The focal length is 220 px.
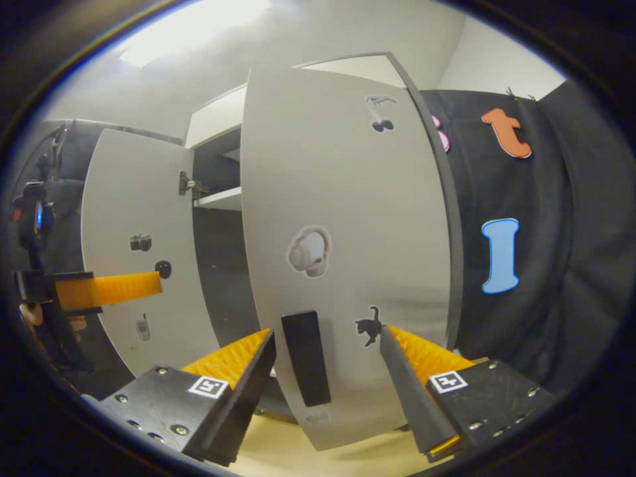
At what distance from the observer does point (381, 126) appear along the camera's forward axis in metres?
0.23

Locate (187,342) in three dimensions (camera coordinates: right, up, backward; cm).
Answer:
(-28.1, -24.6, -33.6)

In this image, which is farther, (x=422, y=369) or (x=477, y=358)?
(x=477, y=358)

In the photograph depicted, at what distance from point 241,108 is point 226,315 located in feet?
1.85

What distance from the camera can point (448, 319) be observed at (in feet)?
0.79

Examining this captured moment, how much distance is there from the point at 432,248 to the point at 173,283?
459mm

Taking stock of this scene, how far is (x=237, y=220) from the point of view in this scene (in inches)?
23.30

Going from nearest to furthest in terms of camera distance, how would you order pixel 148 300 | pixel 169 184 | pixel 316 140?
pixel 316 140 < pixel 148 300 < pixel 169 184

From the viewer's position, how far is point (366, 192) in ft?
0.75

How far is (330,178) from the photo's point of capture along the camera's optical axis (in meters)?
0.22

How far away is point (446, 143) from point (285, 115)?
2.227 feet

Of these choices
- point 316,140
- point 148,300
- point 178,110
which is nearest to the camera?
point 316,140

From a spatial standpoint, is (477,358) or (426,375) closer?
(426,375)

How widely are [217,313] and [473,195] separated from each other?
2.911ft

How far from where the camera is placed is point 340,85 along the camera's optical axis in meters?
0.22

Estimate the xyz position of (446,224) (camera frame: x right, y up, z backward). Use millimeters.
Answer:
(165, 22, -238)

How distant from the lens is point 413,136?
0.762ft

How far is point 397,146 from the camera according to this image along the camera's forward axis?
0.23 meters

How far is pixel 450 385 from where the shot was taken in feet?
0.19

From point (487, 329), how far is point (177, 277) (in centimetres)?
103.8

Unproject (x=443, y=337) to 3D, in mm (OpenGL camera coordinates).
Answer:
(185, -166, -242)

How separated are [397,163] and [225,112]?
1.337 ft
